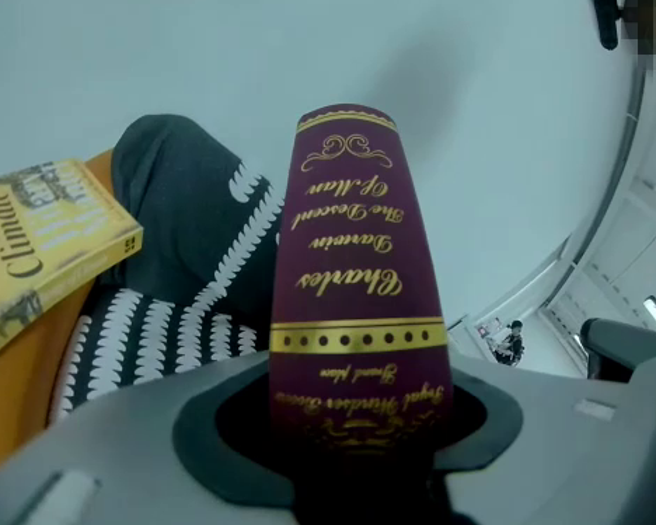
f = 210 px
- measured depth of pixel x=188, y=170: 28.6 cm
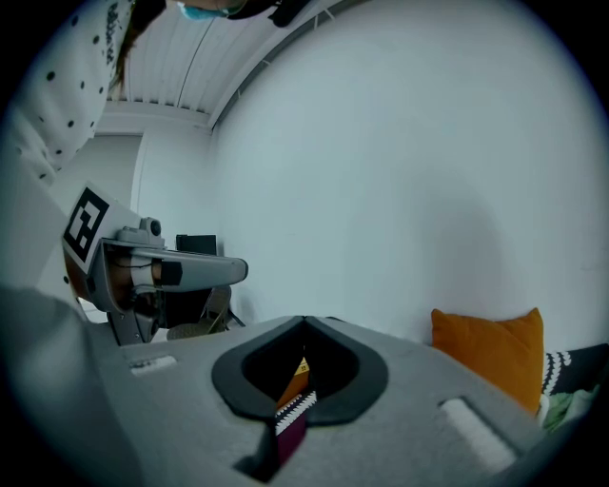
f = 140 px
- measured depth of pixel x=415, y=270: 36.9 cm
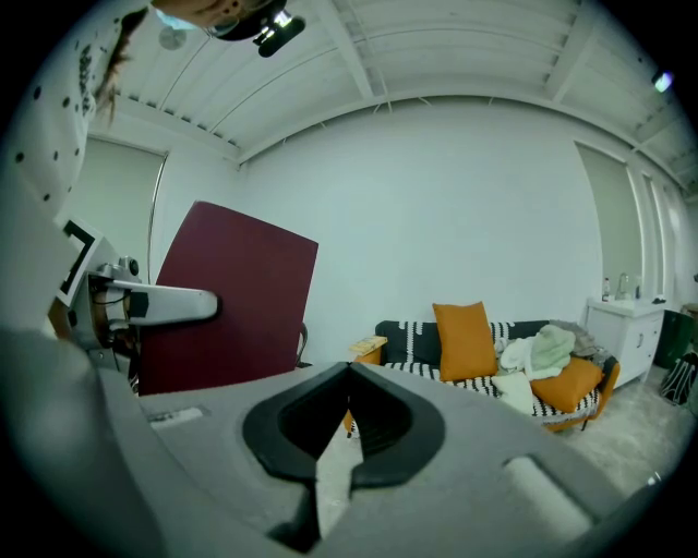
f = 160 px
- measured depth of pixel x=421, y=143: 109.9 cm
